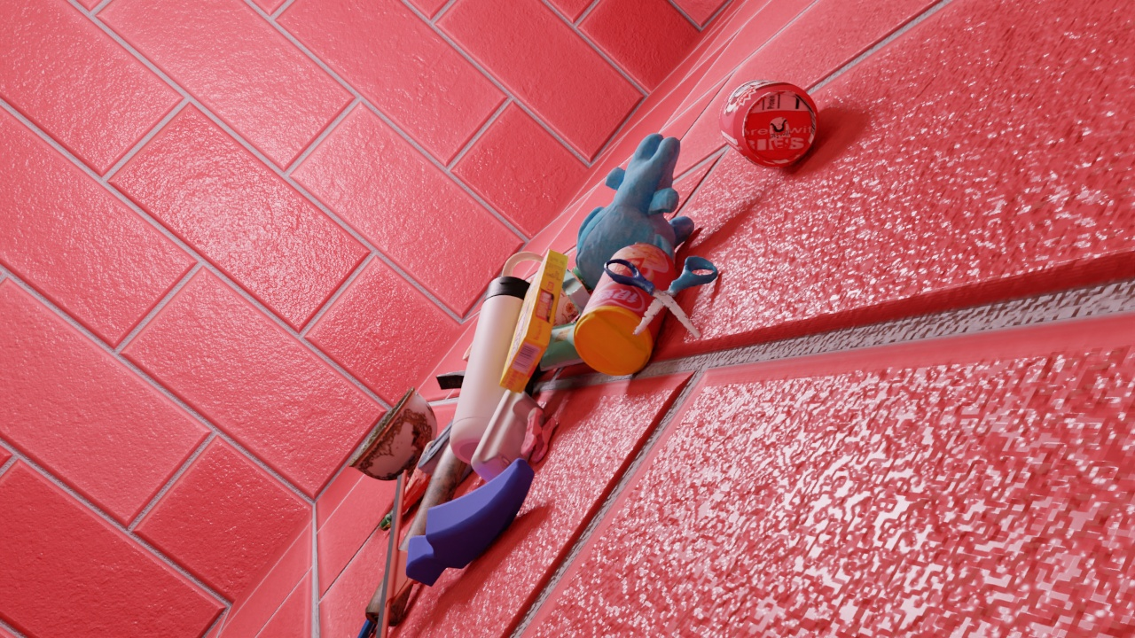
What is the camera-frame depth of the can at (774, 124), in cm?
76.2
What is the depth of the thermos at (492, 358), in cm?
90.8
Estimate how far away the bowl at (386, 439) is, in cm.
129.4
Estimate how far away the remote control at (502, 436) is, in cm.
77.9
